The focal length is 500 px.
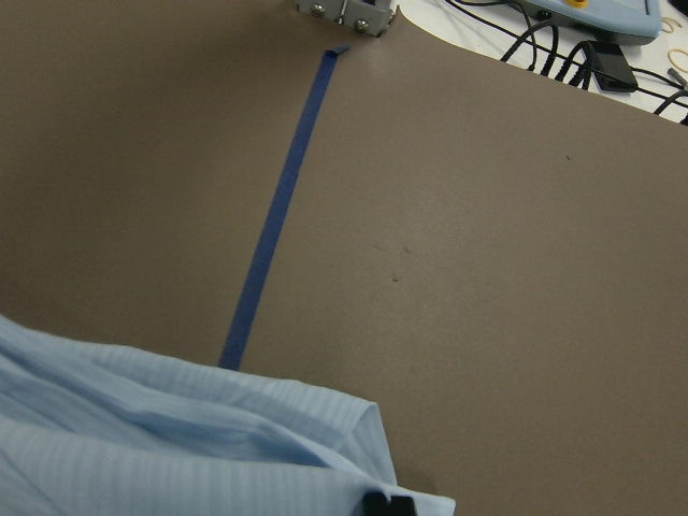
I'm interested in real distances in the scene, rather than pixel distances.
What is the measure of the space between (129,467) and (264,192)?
5.97 inches

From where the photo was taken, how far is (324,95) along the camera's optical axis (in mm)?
322

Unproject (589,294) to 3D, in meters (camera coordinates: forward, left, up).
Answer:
(0.300, -0.148, -0.023)

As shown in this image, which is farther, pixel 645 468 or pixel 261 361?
pixel 645 468

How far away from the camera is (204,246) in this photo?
25.2 centimetres

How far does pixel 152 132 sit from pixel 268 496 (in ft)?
0.655

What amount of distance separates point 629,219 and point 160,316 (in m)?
0.305

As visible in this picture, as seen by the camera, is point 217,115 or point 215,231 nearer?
point 215,231

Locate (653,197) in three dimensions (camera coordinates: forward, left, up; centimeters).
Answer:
(35.7, -22.1, 4.3)

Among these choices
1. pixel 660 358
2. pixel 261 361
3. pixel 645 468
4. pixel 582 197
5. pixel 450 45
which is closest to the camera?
pixel 261 361

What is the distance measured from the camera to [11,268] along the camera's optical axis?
22.4 cm

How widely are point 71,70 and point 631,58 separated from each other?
24.90 inches

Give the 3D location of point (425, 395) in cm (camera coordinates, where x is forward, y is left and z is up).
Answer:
(24.4, -3.9, -6.8)

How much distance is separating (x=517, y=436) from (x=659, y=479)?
7.9cm

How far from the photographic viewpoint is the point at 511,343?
27.0 centimetres

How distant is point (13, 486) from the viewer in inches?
6.71

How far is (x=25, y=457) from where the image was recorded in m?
0.174

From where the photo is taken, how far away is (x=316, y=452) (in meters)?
0.201

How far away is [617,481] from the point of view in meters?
0.247

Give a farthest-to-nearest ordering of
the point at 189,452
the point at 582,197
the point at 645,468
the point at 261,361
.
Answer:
the point at 582,197
the point at 645,468
the point at 261,361
the point at 189,452

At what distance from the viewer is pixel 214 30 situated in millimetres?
325

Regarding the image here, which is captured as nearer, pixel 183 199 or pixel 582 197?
pixel 183 199

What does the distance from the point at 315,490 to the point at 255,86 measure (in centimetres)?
23.6
